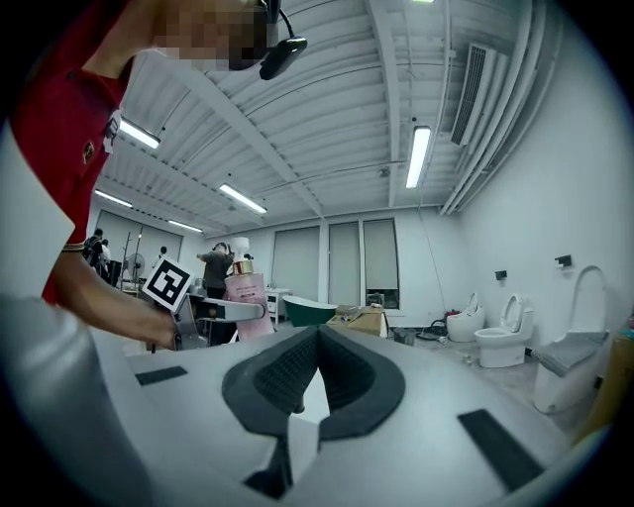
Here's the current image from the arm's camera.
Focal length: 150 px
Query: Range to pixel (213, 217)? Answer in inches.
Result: 169.9 inches
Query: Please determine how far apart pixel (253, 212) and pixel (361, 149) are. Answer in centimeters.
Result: 333.4 centimeters
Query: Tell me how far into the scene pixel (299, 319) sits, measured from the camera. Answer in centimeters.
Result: 294.9 centimeters
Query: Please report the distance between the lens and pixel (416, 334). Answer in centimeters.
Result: 237.9 centimeters
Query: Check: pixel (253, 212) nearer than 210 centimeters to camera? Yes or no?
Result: no
